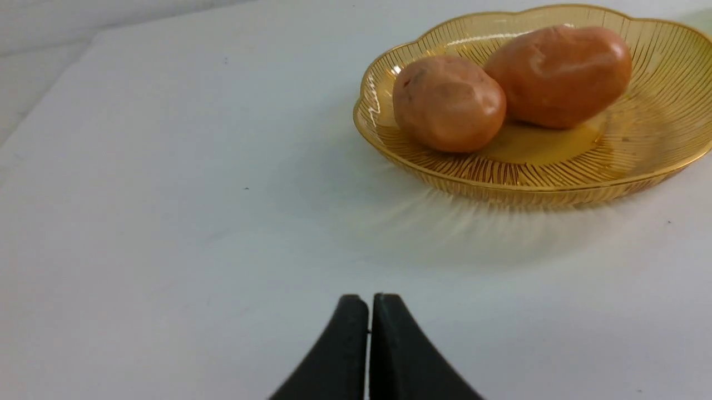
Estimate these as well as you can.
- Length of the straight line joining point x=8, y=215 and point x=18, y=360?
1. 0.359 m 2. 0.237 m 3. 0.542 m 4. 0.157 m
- 4
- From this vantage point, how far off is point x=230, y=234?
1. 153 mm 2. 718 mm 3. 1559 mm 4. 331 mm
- 4
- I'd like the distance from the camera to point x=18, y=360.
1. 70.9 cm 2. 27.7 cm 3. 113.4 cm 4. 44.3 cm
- 2
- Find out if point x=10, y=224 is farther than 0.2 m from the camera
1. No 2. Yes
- 2
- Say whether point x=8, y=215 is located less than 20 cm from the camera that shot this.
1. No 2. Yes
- 1
